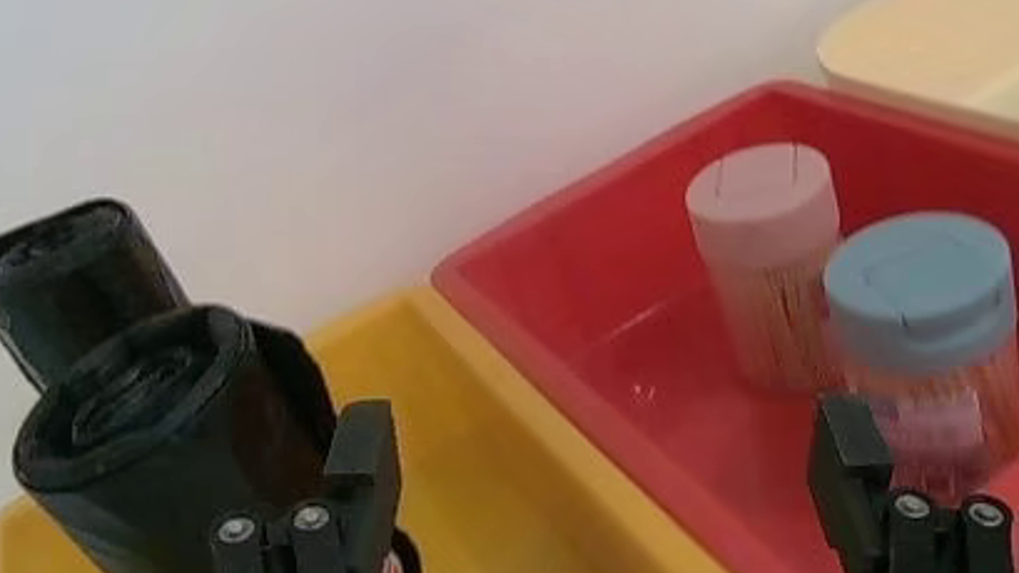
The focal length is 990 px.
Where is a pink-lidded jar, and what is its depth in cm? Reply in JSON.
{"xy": [766, 208], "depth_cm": 31.0}
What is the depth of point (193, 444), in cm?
17.1
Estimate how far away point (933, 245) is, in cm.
26.5
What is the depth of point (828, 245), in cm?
32.1
